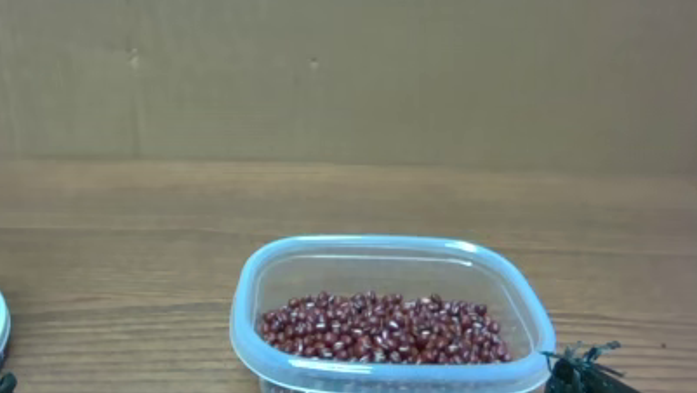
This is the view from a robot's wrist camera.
From where the picture was taken, pixel (536, 218) is about 55.6 cm away.
The camera's distance to pixel (597, 72) is greater than its distance to pixel (610, 357) by 22.9 cm.
Between pixel (249, 388) and pixel (428, 223), the one that comes first in depth is pixel (249, 388).
Out of pixel (212, 16) and pixel (661, 129), closest to the camera is pixel (212, 16).
